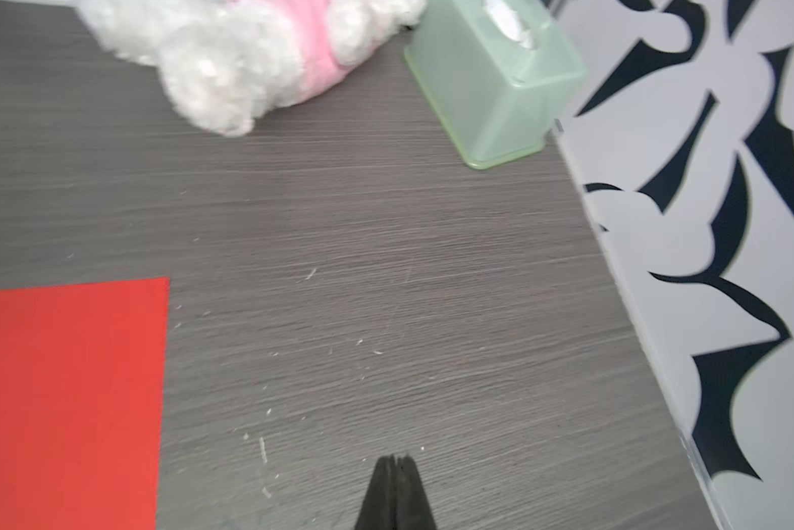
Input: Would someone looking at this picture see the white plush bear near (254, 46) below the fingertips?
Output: no
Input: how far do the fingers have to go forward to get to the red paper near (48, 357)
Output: 127 mm
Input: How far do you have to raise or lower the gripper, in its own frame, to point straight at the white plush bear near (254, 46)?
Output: 120 mm up
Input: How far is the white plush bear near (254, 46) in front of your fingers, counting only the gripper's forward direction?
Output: 229 mm
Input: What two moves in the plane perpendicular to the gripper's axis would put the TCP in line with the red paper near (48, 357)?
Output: 253 mm left, then 66 mm down
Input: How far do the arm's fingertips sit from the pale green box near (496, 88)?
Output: 341 mm
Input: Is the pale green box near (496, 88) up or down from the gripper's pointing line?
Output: up
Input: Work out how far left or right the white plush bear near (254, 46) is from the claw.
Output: 111 mm left
